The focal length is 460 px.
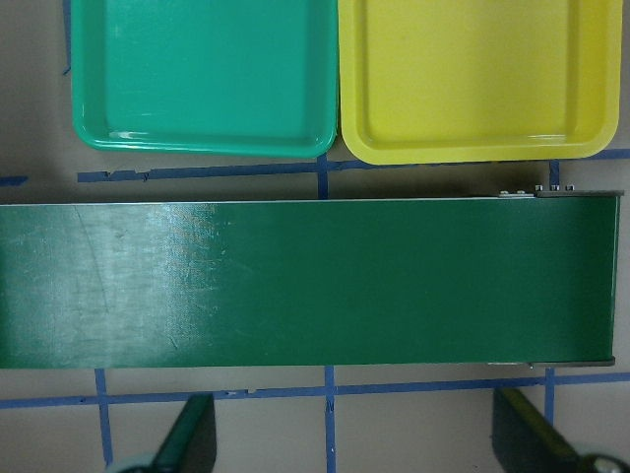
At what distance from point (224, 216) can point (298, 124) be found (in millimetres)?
126

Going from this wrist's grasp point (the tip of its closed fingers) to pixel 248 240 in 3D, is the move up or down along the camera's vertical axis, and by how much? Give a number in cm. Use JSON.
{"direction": "up", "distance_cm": 5.4}

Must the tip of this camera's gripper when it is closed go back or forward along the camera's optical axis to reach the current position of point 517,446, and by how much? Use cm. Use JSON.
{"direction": "back", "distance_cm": 3.3}

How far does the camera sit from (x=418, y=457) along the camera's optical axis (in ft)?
1.646

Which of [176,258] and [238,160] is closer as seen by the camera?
[176,258]

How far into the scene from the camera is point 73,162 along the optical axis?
464 mm

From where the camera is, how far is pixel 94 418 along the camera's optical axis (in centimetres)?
49.7

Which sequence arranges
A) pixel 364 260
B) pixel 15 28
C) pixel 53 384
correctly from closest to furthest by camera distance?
pixel 364 260, pixel 15 28, pixel 53 384

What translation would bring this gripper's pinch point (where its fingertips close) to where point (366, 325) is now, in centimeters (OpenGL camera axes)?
(3.3, -2.2, -25.0)

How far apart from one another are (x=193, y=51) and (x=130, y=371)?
1.111ft

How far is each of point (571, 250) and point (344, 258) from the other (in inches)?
7.88

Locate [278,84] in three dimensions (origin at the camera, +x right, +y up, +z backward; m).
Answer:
(-0.038, 0.150, -0.452)

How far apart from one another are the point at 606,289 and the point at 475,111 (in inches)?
8.04

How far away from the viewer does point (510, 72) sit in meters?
0.452

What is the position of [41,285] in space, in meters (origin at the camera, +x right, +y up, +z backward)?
(-0.246, -0.043, -0.407)

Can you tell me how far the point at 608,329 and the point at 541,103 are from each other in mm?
223

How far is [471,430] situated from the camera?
49.8 cm

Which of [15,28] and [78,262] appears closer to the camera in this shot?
[78,262]

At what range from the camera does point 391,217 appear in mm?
399

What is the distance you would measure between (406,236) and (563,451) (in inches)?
11.69

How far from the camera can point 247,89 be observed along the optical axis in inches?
17.84

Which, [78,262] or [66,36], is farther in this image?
[66,36]

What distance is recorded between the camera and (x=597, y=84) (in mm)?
435

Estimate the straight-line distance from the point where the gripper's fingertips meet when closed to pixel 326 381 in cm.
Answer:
34.5

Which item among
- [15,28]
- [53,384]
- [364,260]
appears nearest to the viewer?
[364,260]

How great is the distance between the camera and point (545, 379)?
491 mm

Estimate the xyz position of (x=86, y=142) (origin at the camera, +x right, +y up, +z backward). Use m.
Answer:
(-0.220, 0.090, -0.435)
